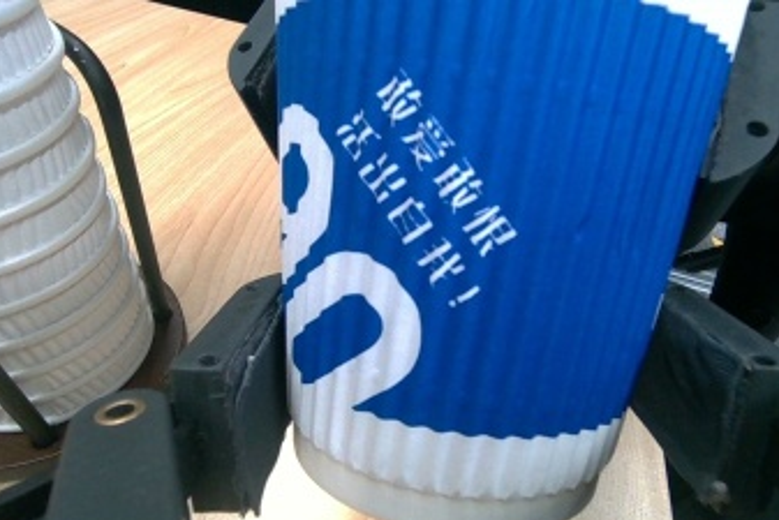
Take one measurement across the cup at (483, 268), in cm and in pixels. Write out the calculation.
True span ≈ 5.2 cm
Opposite edges: (283, 268), (666, 268)
Apparent span = 666 - 283 = 383 px
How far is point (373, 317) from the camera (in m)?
0.06
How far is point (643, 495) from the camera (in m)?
0.21
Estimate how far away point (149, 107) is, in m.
0.37
